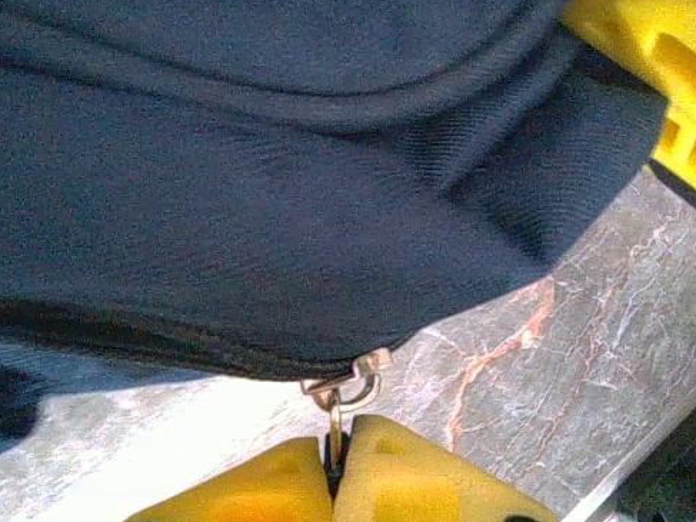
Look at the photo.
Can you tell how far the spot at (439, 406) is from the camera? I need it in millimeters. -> ~196 mm
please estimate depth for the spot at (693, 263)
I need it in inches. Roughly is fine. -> ~9 in
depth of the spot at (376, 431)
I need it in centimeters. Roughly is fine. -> ~9 cm
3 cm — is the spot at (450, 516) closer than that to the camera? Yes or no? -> No
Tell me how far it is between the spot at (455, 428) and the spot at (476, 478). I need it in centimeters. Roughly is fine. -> ~13 cm
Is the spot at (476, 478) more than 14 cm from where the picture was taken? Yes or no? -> No
